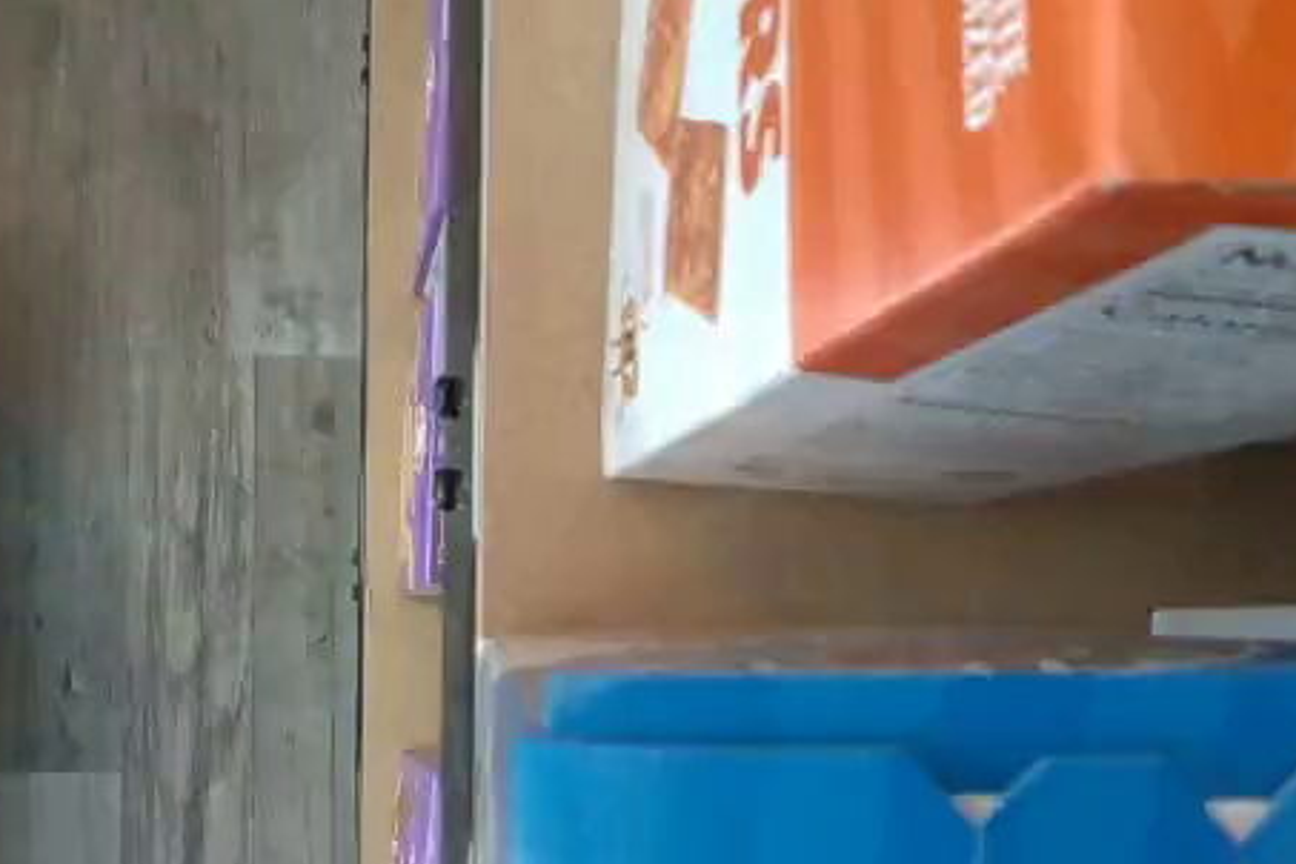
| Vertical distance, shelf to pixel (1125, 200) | 20.3 centimetres |
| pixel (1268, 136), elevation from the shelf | 20.9 centimetres |
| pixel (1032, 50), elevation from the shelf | 19.5 centimetres |
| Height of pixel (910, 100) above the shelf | 16.9 centimetres |
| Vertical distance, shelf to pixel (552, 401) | 0.0 centimetres |
